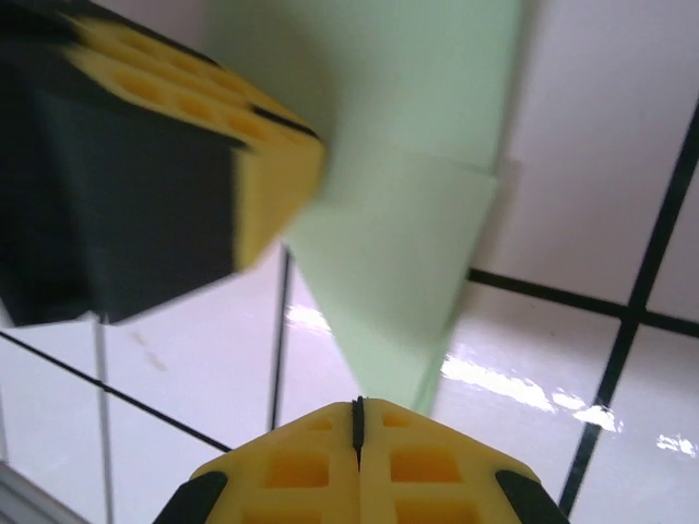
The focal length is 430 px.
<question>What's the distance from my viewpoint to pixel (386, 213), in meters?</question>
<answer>about 0.127 m</answer>
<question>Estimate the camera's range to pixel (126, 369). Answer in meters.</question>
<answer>about 0.199 m</answer>
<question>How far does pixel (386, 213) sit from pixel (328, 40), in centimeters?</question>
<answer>about 5.2 cm</answer>
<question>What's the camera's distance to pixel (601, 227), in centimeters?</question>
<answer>about 10.4 cm</answer>
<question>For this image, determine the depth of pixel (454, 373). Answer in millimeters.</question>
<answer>about 129 mm</answer>
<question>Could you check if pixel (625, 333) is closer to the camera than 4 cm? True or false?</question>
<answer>false</answer>
